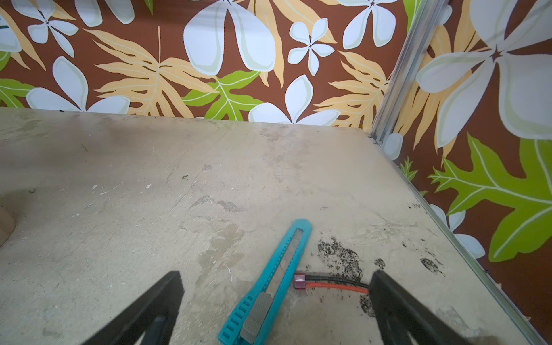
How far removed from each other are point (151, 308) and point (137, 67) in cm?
49.5

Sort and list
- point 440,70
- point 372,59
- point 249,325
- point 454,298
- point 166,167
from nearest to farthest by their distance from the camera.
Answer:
point 249,325
point 454,298
point 166,167
point 440,70
point 372,59

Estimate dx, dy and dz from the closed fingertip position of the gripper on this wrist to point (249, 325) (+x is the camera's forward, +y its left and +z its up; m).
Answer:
(0.060, 0.021, -0.064)

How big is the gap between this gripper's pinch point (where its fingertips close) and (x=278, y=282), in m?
0.11

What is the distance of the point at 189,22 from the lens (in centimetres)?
37.4

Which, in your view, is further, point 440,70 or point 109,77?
point 109,77

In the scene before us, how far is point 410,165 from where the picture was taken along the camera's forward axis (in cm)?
42.5

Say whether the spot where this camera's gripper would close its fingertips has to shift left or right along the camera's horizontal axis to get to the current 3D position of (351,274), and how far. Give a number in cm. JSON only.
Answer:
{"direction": "right", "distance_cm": 8.1}

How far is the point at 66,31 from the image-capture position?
14.77 inches

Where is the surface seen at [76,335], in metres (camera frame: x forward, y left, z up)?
(0.156, 0.160, -0.122)

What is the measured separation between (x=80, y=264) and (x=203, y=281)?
127 millimetres

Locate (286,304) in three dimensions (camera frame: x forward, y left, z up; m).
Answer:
(0.181, -0.011, -0.115)

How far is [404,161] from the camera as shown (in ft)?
1.45

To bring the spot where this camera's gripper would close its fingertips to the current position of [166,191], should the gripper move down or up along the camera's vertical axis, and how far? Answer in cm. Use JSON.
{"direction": "up", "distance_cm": 2.4}

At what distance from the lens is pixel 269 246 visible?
225 millimetres

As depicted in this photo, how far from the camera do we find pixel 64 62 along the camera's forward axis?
40.5cm

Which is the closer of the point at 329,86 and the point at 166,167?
the point at 166,167

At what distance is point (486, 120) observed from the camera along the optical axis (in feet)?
0.92

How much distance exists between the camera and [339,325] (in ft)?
0.56

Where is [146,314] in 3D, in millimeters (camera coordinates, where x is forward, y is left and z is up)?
(71, 47, -49)

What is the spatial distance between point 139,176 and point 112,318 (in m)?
0.18

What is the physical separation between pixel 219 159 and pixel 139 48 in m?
0.28

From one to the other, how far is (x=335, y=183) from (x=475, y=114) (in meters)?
0.23

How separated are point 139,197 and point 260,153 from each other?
0.663 feet

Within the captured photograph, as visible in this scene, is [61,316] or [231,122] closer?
[61,316]

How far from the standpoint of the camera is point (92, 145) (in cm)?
35.1

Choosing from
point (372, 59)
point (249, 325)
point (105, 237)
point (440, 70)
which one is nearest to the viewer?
point (249, 325)
